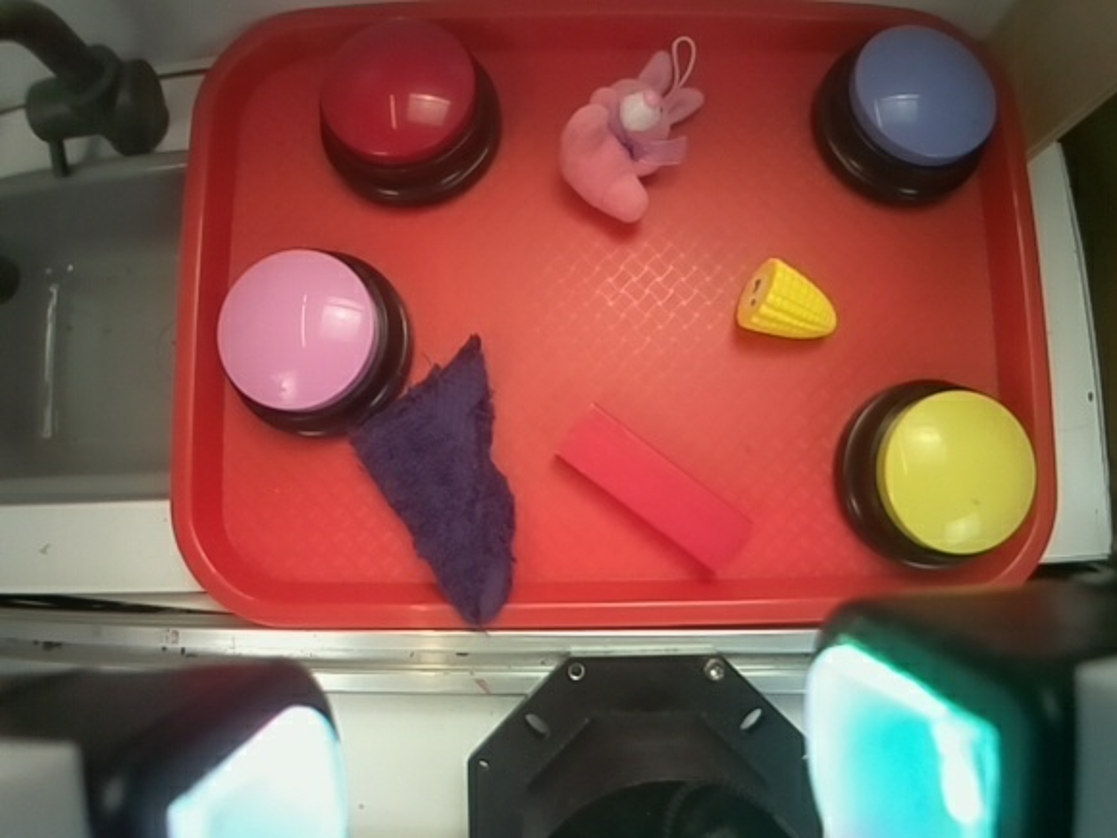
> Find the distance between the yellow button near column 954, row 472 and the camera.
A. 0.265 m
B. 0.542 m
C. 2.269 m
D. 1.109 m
A
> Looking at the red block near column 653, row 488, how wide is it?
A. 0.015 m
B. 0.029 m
B
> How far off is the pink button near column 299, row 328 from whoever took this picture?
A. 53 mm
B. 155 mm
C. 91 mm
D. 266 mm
D
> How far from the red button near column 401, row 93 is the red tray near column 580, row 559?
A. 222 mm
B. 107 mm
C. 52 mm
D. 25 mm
A
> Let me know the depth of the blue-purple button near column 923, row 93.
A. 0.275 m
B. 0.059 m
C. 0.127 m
A
